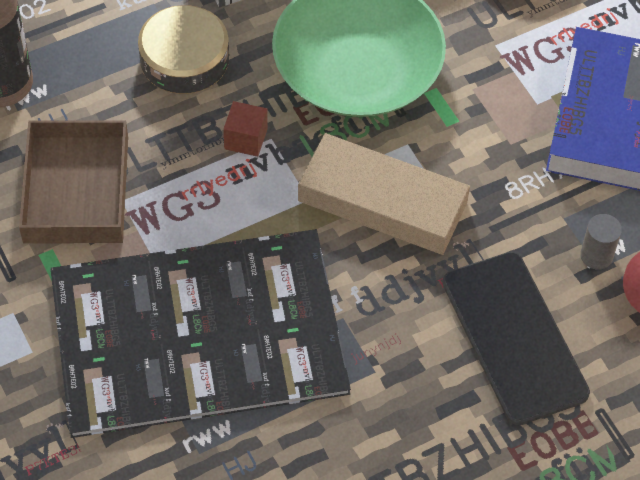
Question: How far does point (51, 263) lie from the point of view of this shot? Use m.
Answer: 1.55 meters

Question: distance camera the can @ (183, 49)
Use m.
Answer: 1.64 meters

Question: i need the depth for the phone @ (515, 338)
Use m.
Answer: 1.51 meters

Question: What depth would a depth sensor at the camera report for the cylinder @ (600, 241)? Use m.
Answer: 1.52 meters

